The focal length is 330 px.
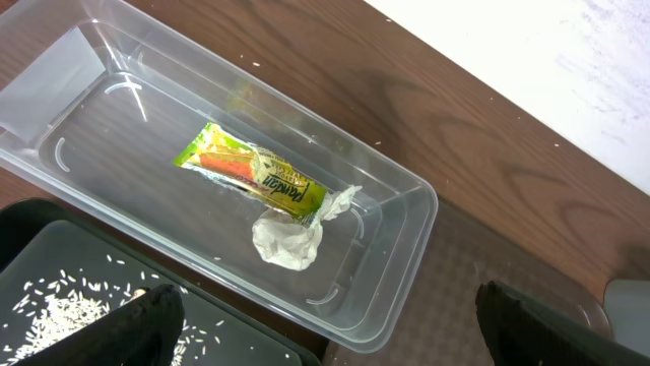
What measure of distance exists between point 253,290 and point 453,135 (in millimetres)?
294

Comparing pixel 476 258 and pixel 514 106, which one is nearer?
pixel 476 258

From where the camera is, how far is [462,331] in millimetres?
339

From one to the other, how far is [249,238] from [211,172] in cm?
6.9

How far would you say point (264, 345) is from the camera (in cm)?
28.7

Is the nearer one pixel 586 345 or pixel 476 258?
pixel 586 345

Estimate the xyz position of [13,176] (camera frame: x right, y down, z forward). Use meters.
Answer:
(-0.262, -0.006, 0.273)

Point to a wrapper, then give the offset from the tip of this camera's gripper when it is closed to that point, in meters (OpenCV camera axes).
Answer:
(254, 175), offset (-0.064, -0.041, 0.201)

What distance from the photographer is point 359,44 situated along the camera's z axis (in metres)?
0.410

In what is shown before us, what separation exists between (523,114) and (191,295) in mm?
464

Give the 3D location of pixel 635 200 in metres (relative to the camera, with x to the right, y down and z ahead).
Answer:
(0.438, 0.024, 0.464)

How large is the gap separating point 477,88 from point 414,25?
119 millimetres

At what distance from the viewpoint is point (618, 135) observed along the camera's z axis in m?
0.421

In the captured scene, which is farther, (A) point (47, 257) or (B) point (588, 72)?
(B) point (588, 72)

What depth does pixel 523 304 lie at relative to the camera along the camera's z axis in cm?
7.4

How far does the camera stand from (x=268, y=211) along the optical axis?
289 millimetres

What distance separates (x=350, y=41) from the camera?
1.340ft

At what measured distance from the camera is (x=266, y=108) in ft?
0.865
